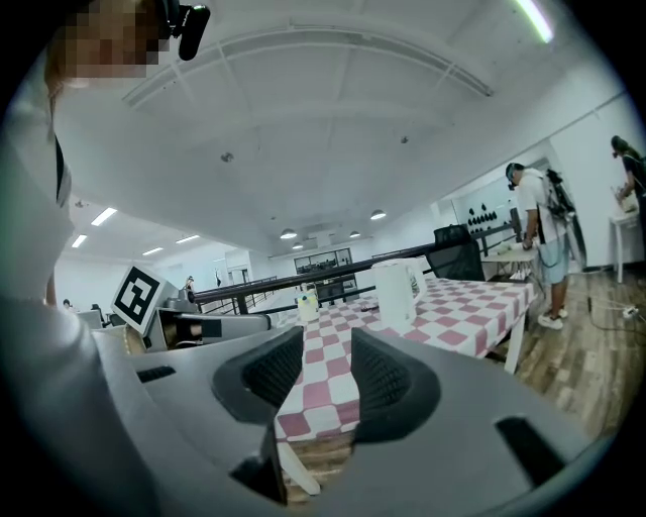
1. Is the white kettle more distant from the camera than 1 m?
No.
